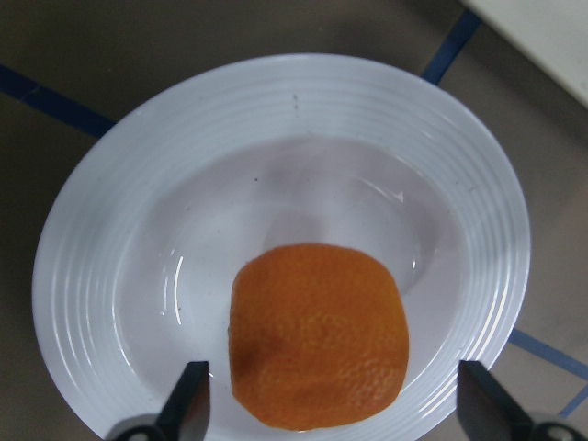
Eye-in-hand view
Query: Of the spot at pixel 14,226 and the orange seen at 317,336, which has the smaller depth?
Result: the orange seen at 317,336
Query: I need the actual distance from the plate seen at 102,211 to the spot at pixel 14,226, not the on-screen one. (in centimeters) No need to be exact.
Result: approx. 6 centimeters
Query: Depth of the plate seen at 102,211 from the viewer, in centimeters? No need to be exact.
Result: approx. 17 centimeters
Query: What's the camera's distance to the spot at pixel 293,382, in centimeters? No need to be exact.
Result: approx. 16 centimeters
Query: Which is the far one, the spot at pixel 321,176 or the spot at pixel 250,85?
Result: the spot at pixel 321,176
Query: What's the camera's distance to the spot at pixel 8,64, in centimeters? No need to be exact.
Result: approx. 17 centimeters
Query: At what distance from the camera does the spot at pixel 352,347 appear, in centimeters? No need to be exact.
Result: approx. 16 centimeters
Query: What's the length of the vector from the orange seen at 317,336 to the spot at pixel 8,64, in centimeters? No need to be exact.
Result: approx. 17 centimeters
